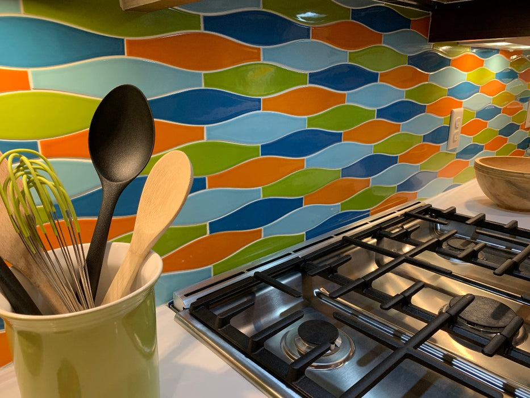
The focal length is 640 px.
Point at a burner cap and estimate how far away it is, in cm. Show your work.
Location: (485, 314)
Endpoints: (449, 306), (516, 315)
Apparent span = sqrt((516 - 449)^2 + (315 - 306)^2) = 68 px
Actual span: about 9.7 cm
Distance from the camera = focal length * actual span / apparent span = 640 * 9.7 / 68 = 91.3 cm
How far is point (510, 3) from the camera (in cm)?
106.7
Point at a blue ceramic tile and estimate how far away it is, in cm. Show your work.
Location: (202, 107)
Endpoints: (151, 108), (260, 104)
Apparent span = sqrt((260 - 151)^2 + (108 - 104)^2) = 109 px
Actual span: about 14.7 cm
Distance from the camera = focal length * actual span / apparent span = 640 * 14.7 / 109 = 86.3 cm
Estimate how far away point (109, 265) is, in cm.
69.4
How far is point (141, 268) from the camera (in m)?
0.660
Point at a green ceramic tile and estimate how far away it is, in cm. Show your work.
Location: (213, 156)
Endpoints: (147, 165), (258, 151)
Apparent span = sqrt((258 - 147)^2 + (165 - 151)^2) = 112 px
Actual span: about 15.7 cm
Distance from the camera = focal length * actual span / apparent span = 640 * 15.7 / 112 = 89.7 cm
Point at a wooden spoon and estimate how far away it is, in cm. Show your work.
Location: (154, 215)
Endpoints: (113, 301), (183, 153)
Apparent span = sqrt((183 - 113)^2 + (301 - 153)^2) = 164 px
Actual span: about 16.5 cm
Distance from the camera = focal length * actual span / apparent span = 640 * 16.5 / 164 = 64.4 cm
